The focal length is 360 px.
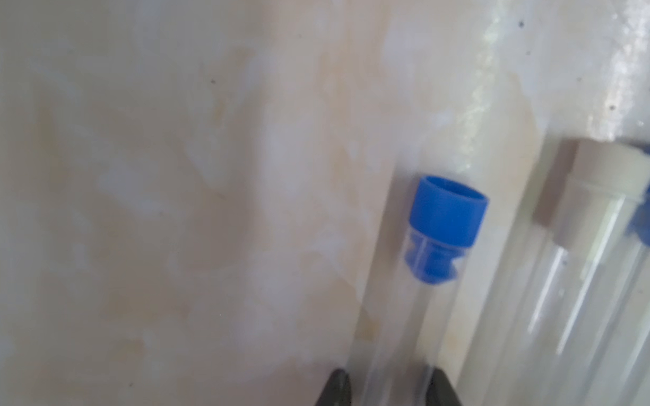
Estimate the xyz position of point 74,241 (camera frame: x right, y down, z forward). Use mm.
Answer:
(-65, 9, 108)

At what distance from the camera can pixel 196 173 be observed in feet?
0.312

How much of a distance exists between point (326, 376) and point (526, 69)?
0.089 meters

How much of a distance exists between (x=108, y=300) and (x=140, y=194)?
0.032 m

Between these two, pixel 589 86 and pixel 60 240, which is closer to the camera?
pixel 589 86

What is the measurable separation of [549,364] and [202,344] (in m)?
0.094

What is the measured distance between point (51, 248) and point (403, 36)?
10.6 cm

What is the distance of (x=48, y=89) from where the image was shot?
0.099 meters

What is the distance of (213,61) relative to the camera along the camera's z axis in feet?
0.286

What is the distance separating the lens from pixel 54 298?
114mm

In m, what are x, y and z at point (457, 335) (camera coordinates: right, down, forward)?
(0.035, 0.032, 0.090)

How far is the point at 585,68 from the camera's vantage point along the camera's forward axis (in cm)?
6.8

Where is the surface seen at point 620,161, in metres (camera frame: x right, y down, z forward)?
(0.064, -0.008, 0.067)

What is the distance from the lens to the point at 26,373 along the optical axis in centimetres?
12.4

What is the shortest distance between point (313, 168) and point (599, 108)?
0.220ft

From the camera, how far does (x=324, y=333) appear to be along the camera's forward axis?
0.323 ft

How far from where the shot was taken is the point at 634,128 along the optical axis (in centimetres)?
6.8

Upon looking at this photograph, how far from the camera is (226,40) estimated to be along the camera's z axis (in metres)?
0.085

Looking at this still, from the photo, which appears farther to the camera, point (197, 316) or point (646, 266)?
point (197, 316)

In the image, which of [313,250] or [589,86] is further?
[313,250]

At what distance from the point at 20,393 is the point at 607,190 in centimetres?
17.2
